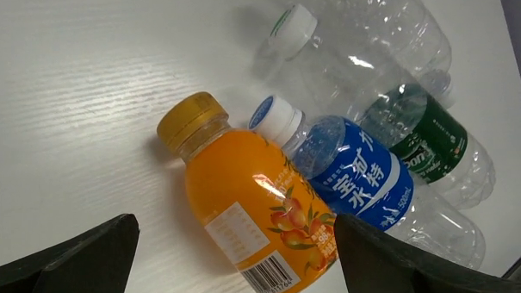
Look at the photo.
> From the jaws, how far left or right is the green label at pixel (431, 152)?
143 millimeters to the right
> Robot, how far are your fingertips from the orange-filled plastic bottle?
20 millimeters
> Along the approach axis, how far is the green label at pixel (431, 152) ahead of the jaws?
92 millimeters
